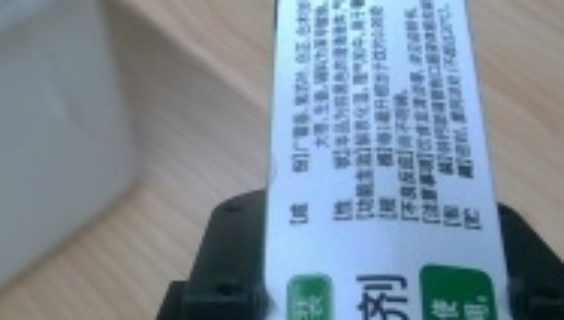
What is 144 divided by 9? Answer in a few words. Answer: It is 16
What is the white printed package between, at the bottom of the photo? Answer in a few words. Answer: The black gripper jaws
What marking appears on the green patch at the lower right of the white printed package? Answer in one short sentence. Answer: It has white Chinese characters on it.
Report the depth value at the medicine box @ (375,191). Answer: approx. 8.2 centimetres
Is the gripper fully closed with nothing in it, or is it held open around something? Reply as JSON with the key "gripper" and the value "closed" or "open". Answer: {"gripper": "open"}
